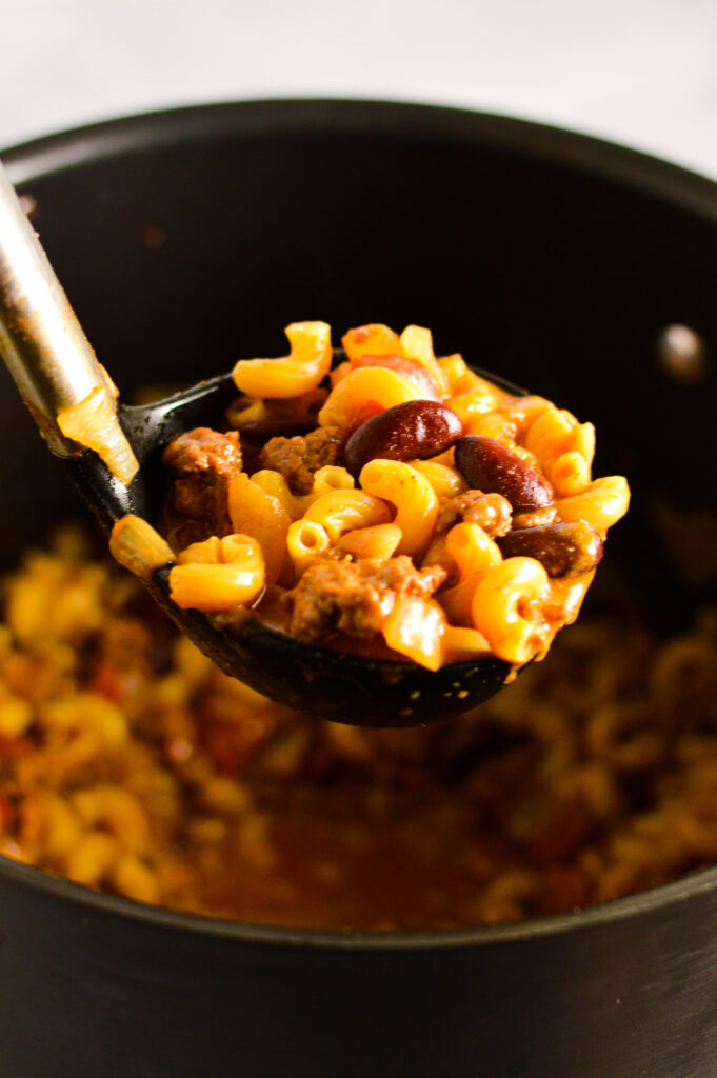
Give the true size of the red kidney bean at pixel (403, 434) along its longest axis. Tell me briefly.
around 0.8 in
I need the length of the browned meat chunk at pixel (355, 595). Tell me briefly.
I make the browned meat chunk at pixel (355, 595) about 1.0 in.
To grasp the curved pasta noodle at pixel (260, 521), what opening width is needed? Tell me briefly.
Approximately 0.4 in.
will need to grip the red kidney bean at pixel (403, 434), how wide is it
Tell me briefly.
roughly 0.4 in
